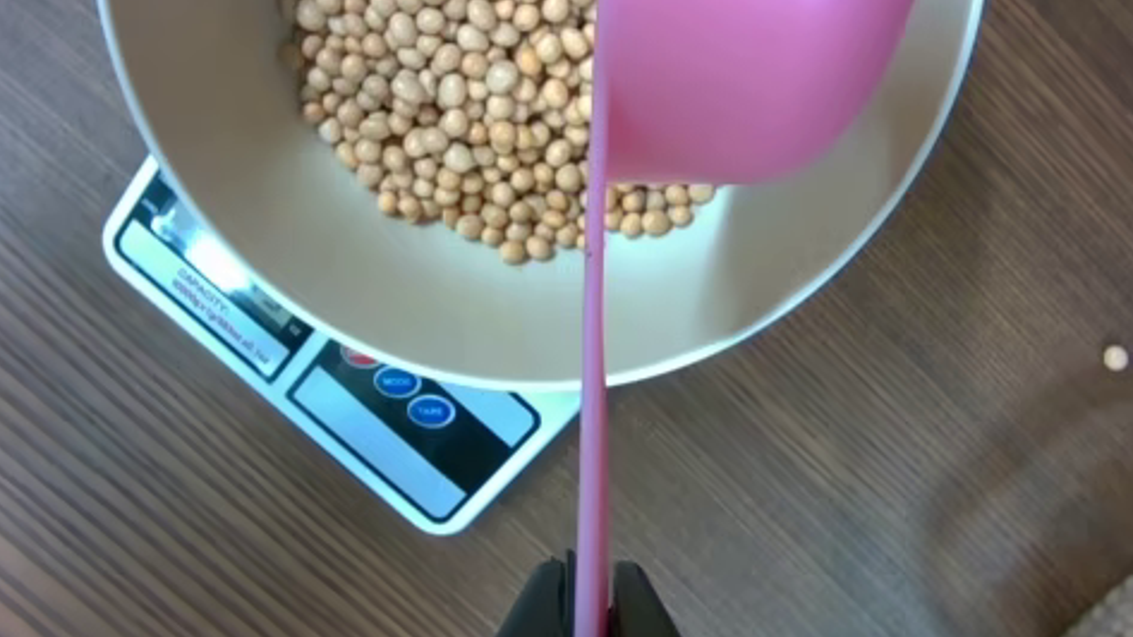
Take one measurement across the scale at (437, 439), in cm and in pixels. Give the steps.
Physical span: about 15.3 cm
Edges: (104, 242), (518, 473)
Span in pixels = sqrt((518 - 104)^2 + (473 - 242)^2) = 474 px
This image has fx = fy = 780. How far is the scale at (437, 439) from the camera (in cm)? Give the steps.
Depth = focal length * physical span / span in pixels = 780 * 15.3 / 474 = 25.2 cm
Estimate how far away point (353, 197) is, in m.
0.20
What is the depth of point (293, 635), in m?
0.29
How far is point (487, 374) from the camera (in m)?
0.16
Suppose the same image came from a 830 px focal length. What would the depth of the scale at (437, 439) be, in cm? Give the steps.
Depth = focal length * physical span / span in pixels = 830 * 15.3 / 474 = 26.8 cm
